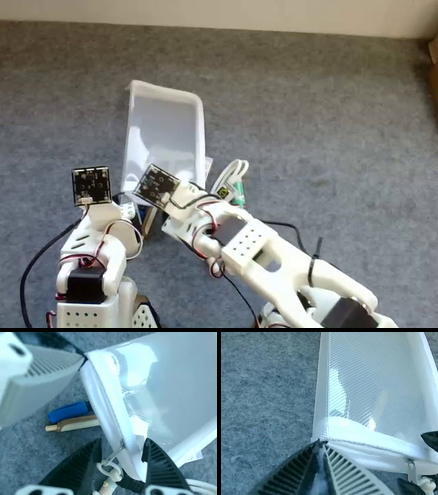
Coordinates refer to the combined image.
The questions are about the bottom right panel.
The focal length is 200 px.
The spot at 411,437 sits 19.0 cm from the camera.
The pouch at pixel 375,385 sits 21.5 cm from the camera.
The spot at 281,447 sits 19.2 cm from the camera.
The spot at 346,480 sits 8.9 cm from the camera.
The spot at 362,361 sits 22.7 cm from the camera.
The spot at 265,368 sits 22.9 cm from the camera.
